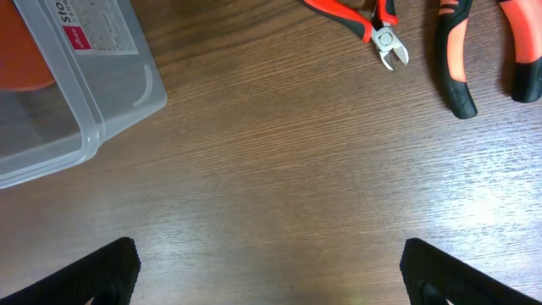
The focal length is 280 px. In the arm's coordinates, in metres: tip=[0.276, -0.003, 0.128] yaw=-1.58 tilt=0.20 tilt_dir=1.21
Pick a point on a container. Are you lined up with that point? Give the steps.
Container: at (61, 118)
Spot straight below the gripper: (301, 134)
Gap right in the image ~ -0.231 m
Gap up in the image ~ 0.004 m
Image right, in the arm's axes = (cos(yaw), sin(yaw)) = (cos(-1.58), sin(-1.58)) = (-0.009, -1.000)
Image up, in the arm's axes = (-sin(yaw), cos(yaw)) = (1.000, -0.009)
Move = gap right * image right + gap up * image up = -0.231 * (-0.009, -1.000) + 0.004 * (1.000, -0.009) = (0.006, 0.231) m
Target = tip + move = (0.276, -0.003) + (0.006, 0.231) = (0.282, 0.228) m
Distance to move = sqrt(0.006**2 + 0.231**2) = 0.231 m
Lined up (within 0.02 m)? 0.231 >= 0.02, so no
